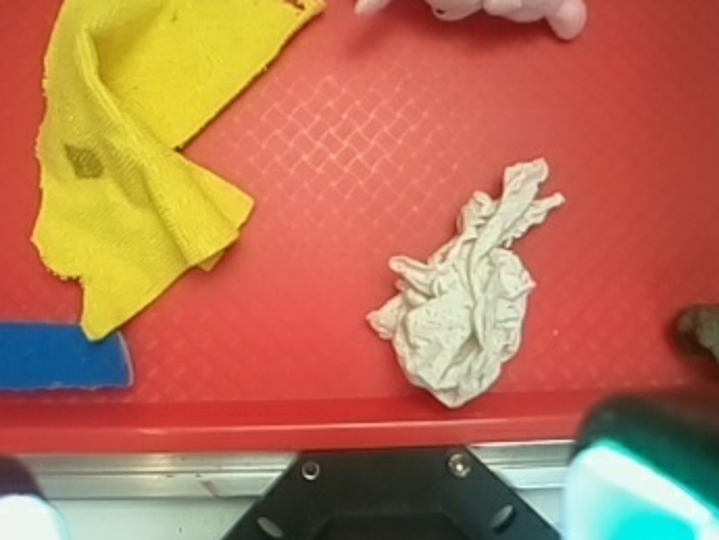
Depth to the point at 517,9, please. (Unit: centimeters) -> around 27.5 cm
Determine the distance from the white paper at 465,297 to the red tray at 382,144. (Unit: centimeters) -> around 7.5 cm
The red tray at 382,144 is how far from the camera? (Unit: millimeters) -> around 294 mm
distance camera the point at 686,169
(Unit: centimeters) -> around 30.0 cm
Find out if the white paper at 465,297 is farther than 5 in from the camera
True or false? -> true
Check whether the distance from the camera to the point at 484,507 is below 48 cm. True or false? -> true
